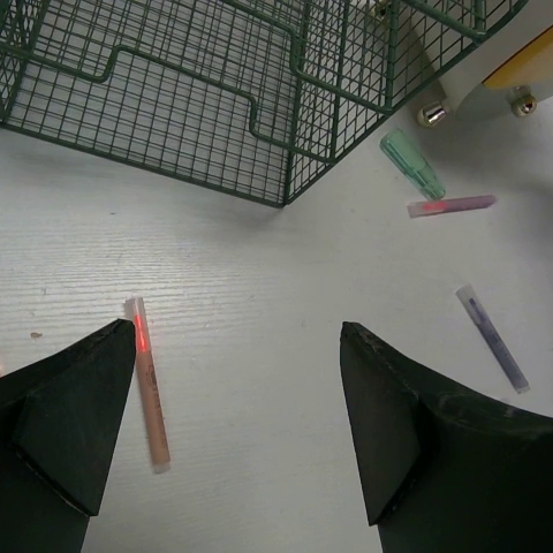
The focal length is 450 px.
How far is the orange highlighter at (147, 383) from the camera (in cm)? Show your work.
Real size ≈ 12.1 cm
Opposite edges: (133, 299), (163, 471)
Apparent size = √((163 - 133)² + (471 - 299)²) = 175 px
Distance = focal length · real size / apparent size = 450 · 12.1 / 175 = 31.1 cm
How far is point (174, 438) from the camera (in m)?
0.315
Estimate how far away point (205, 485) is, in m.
0.316
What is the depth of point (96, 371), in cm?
11.3
